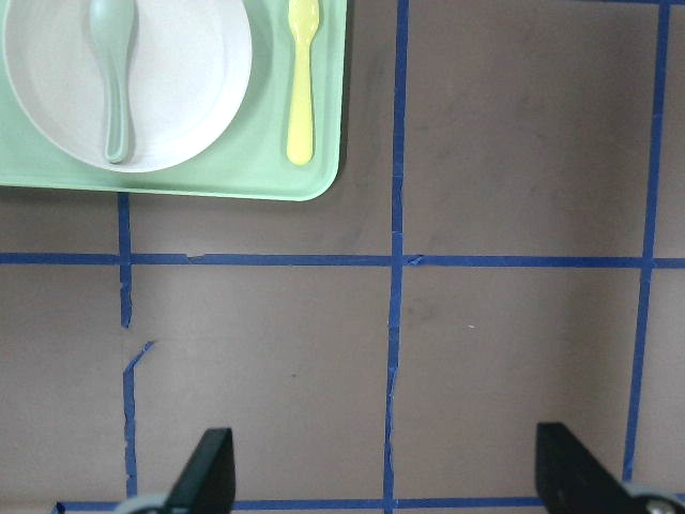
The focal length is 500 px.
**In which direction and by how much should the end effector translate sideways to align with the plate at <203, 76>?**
136 mm left

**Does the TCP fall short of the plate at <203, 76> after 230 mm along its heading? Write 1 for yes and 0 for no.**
1

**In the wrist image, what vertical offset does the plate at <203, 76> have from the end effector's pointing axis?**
186 mm up

